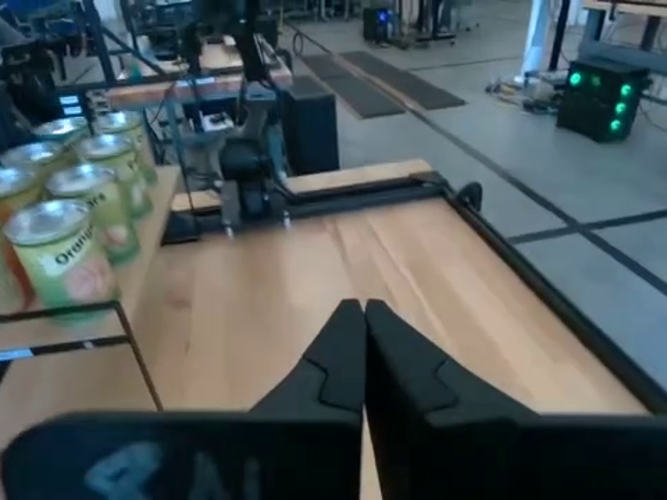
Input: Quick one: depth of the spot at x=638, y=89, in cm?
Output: 316.3 centimeters
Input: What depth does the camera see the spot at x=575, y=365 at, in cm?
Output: 52.9 centimeters
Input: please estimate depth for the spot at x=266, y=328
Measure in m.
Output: 0.607 meters
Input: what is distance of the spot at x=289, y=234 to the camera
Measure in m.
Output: 0.814 meters
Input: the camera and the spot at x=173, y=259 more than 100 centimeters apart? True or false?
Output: False
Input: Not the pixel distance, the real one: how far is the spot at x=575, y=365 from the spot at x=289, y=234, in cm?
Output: 48.7 centimeters
